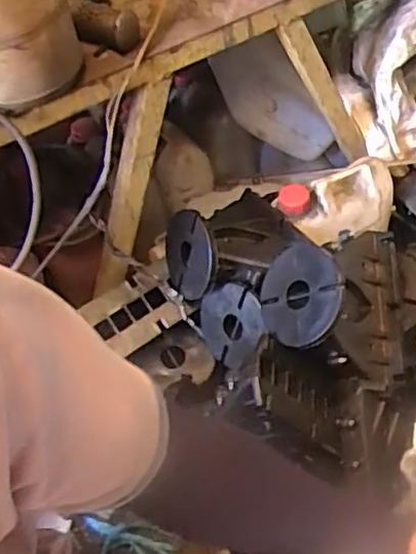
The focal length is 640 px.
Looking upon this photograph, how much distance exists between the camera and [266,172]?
1087 millimetres

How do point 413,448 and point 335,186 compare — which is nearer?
point 413,448

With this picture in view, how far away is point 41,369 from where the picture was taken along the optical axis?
29.1cm

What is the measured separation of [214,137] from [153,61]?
1.153ft

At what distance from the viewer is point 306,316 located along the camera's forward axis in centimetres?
73.9

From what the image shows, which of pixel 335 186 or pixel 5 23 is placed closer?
pixel 5 23

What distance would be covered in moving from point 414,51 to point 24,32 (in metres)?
0.62

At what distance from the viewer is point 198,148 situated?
1.04 m

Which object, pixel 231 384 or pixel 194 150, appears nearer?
pixel 231 384

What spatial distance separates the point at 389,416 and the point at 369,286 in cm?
16.3

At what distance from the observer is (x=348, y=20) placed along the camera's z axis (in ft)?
3.79

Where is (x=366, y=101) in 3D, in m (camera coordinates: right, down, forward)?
(0.261, -0.291, 1.035)

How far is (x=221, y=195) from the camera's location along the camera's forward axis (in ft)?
3.56

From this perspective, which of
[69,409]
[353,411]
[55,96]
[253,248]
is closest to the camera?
[69,409]

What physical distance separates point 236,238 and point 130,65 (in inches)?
11.77

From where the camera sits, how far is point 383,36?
94.9cm

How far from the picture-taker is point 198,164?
1.04 meters

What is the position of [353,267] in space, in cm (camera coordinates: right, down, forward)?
(19.0, -1.3, 82.6)

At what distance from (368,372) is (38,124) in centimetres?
47.2

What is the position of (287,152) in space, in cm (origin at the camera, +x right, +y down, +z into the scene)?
(13.2, -20.8, 105.5)

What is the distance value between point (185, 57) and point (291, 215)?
0.954 feet

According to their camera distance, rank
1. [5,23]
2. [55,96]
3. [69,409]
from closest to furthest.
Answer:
[69,409]
[5,23]
[55,96]

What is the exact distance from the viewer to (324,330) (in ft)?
2.38
